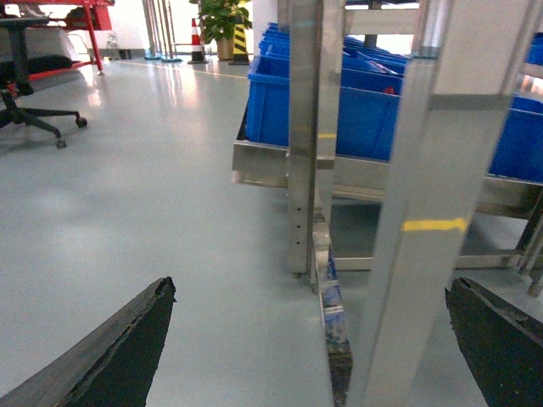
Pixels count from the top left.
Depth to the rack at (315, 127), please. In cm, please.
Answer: Roughly 69.5 cm.
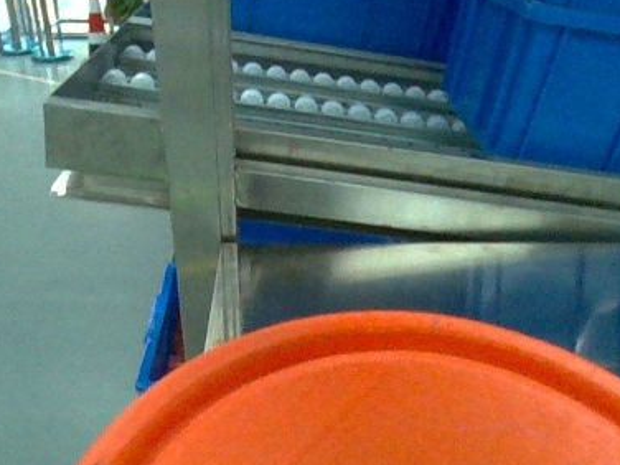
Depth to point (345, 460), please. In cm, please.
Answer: Roughly 8.3 cm.
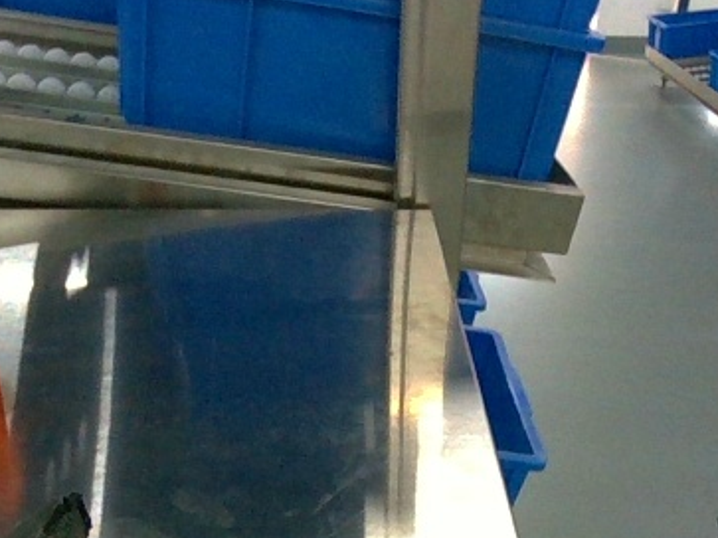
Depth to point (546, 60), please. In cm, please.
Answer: Roughly 79.1 cm.
